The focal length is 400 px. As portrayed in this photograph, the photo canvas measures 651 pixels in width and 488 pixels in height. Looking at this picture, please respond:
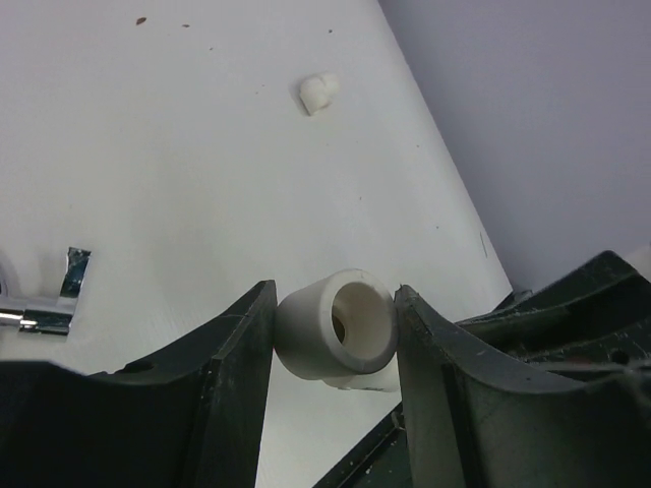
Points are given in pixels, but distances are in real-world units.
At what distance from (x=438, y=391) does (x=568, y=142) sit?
726mm

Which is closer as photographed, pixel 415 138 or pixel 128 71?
pixel 128 71

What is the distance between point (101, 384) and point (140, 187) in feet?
1.173

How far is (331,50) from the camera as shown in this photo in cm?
62.4

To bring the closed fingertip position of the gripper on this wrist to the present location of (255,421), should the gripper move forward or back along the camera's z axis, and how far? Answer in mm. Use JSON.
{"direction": "back", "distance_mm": 37}

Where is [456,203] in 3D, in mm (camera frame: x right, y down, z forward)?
(227, -74, 719)

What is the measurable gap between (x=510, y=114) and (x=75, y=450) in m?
0.804

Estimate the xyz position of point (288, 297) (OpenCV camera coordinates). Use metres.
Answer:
(-0.015, 0.018, 0.139)

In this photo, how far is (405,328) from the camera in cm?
11.8

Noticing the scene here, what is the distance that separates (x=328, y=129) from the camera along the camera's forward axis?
55.5 centimetres

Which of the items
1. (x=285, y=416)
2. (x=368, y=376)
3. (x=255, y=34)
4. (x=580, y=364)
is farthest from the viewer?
(x=255, y=34)

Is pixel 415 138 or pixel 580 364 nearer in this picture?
pixel 580 364

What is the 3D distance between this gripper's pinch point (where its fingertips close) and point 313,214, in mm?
342

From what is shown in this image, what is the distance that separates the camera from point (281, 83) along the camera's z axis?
1.722 ft

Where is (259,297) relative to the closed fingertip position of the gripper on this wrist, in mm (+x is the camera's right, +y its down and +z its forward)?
(-23, -2, -23)

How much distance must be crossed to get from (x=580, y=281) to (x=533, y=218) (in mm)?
569

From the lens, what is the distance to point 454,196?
2.369 ft

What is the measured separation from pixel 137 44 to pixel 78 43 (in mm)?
57

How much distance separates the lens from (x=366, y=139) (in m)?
0.606

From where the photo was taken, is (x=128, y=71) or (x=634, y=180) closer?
(x=128, y=71)

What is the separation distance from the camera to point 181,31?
1.467 ft

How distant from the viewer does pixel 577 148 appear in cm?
65.9

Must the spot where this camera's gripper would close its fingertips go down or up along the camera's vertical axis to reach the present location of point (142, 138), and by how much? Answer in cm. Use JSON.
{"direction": "up", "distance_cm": 12.0}

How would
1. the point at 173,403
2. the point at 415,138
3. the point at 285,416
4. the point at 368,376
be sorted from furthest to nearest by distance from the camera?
the point at 415,138 → the point at 285,416 → the point at 368,376 → the point at 173,403

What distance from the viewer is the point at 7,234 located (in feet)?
0.938

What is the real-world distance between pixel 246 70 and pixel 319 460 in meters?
0.451

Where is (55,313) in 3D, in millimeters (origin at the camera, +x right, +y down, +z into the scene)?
(-188, 47, 269)
